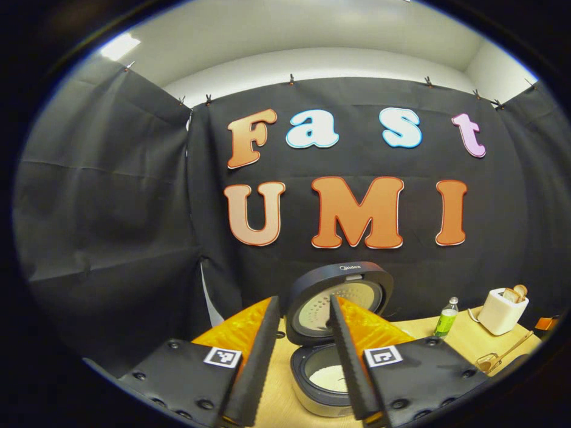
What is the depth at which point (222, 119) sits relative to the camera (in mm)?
972

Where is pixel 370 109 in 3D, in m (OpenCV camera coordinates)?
(0.383, -0.554, 0.714)

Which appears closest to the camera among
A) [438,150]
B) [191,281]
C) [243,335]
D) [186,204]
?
[243,335]

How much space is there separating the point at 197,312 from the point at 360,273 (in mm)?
1029

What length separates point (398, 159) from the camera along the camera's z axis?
0.675m

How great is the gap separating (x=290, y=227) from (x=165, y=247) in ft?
2.010

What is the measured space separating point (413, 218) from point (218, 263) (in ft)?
3.272

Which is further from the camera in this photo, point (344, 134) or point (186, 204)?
point (186, 204)

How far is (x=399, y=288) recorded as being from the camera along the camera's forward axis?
652 millimetres

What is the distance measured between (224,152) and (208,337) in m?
1.009

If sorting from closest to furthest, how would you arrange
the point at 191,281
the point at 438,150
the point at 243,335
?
the point at 243,335, the point at 438,150, the point at 191,281

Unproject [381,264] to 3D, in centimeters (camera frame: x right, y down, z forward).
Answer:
(38.3, 23.1, 68.6)

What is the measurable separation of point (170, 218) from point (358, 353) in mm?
1015

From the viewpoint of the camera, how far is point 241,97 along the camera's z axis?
944 millimetres

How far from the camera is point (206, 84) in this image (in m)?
1.026

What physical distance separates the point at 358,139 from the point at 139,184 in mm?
997

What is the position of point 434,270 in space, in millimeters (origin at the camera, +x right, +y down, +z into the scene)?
(620, 270, 605)

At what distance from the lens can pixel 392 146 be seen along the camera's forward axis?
0.682 meters

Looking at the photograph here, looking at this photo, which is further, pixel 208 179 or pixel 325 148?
pixel 208 179

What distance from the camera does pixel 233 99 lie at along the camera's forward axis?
963mm

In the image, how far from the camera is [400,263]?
2.167 ft

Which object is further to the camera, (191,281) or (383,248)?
(191,281)

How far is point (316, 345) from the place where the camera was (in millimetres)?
357
